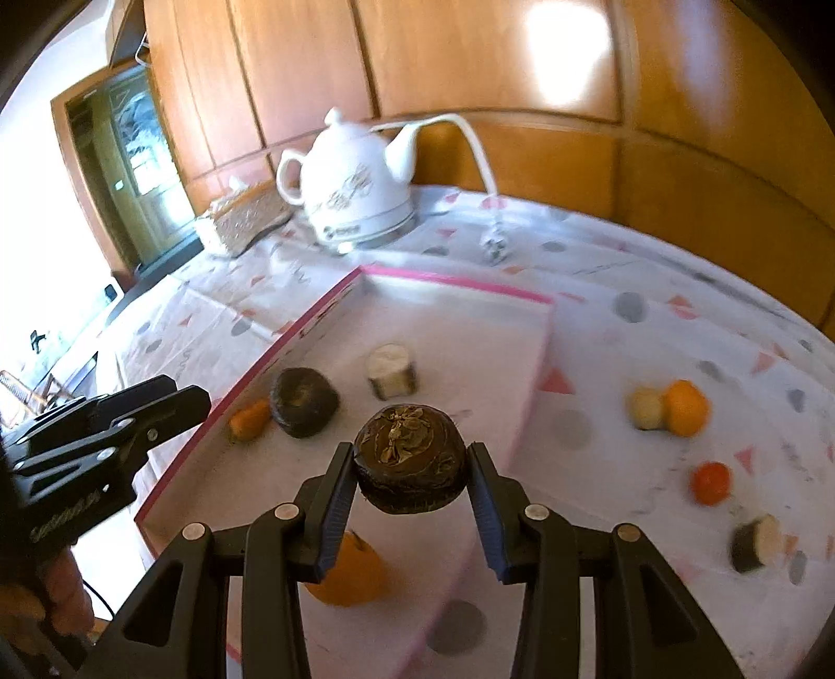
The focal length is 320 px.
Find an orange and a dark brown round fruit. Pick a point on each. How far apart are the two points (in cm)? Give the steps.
Orange: pixel (347, 575), depth ~ 11.2 cm
Dark brown round fruit: pixel (410, 463), depth ~ 9.9 cm
Difference in the image plane ~ 6.3 cm
Depth difference = 11.2 - 9.9 = 1.3 cm
Distance = sqrt(difference in the image plane**2 + depth difference**2) = sqrt(6.3**2 + 1.3**2) = 6.4 cm
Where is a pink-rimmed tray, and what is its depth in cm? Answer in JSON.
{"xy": [454, 285], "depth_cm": 26.2}
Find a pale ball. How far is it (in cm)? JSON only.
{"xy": [647, 408], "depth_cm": 16.6}
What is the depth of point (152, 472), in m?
0.20
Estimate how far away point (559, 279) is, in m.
0.27
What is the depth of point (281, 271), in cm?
39.1
